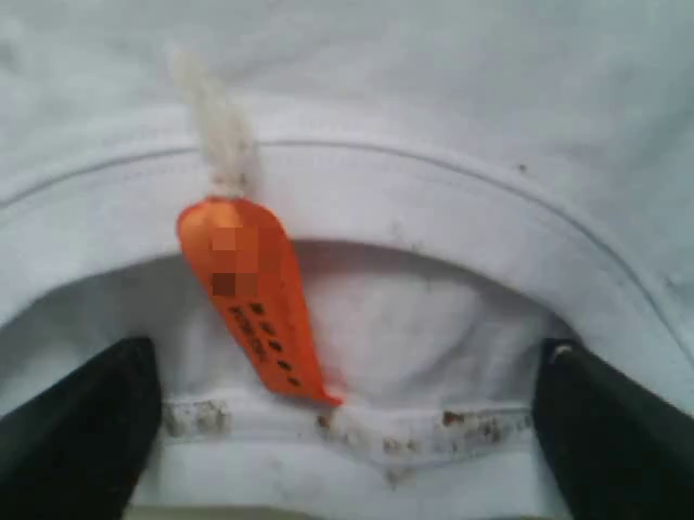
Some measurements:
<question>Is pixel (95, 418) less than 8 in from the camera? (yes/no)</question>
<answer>Yes.</answer>
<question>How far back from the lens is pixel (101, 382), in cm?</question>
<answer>9.5 cm.</answer>
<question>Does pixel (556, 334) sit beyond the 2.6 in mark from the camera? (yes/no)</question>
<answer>Yes.</answer>
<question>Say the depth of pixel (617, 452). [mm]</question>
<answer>89 mm.</answer>
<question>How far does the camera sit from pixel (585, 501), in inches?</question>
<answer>3.9 in.</answer>
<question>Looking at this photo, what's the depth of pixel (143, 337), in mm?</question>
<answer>115 mm.</answer>
